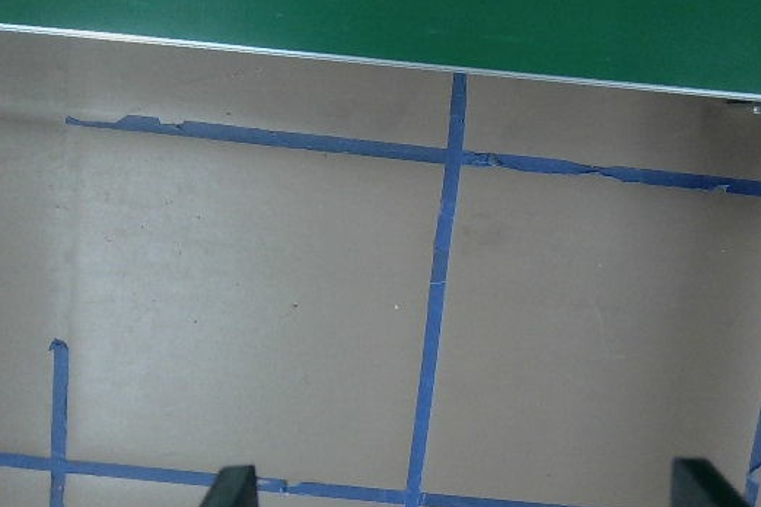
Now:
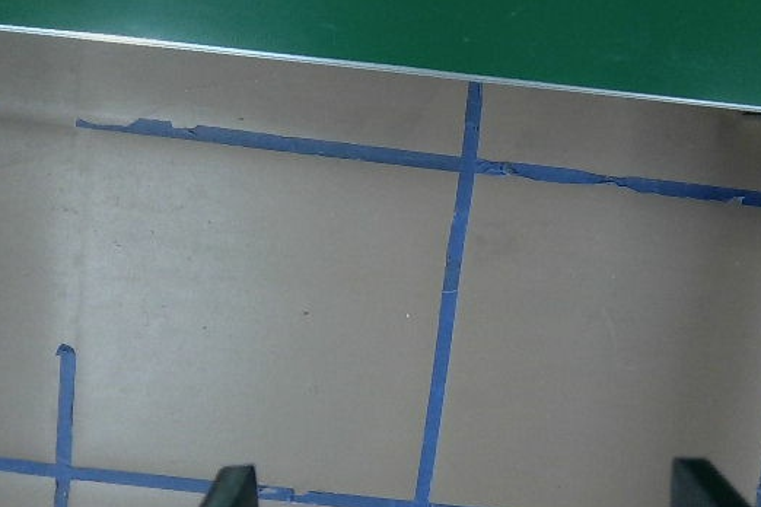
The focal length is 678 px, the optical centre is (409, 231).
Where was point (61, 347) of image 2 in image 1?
[54, 342]
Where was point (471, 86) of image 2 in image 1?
[455, 78]
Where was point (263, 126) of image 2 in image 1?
[250, 120]
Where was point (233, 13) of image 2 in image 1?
[216, 9]
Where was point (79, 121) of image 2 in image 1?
[68, 118]
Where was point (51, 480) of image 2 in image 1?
[47, 473]
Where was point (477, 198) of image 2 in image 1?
[463, 190]
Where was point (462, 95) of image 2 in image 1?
[447, 87]
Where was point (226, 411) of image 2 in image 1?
[218, 404]
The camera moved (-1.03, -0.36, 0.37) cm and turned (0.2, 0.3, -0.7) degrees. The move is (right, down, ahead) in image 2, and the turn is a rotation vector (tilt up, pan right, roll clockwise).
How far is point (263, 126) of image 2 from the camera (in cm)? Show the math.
In image 1: (250, 120)
Lens distortion: small
Without the rotation = (250, 120) rotated by (-0.2, -0.3, 0.7) degrees = (248, 120)
Parallax in x = 248 - 263 = -15 px
Pixels from centre = 248 - 409 = -161 px
Depth = (focal length · move right - pixels from centre · move ahead) / parallax = (678 · (-1.03) - (-161) · 0.37) / (-15) = (-698.34 - (-59.57)) / (-15) = -638.77 / (-15) = 42.6 cm
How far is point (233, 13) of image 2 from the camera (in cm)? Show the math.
In image 1: (216, 9)
Lens distortion: small
Without the rotation = (216, 9) rotated by (-0.2, -0.3, 0.7) degrees = (215, 9)
Parallax in x = 215 - 233 = -18 px
Pixels from centre = 215 - 409 = -194 px
Depth = (focal length · move right - pixels from centre · move ahead) / parallax = (678 · (-1.03) - (-194) · 0.37) / (-18) = (-698.34 - (-71.78)) / (-18) = -626.56 / (-18) = 34.8 cm
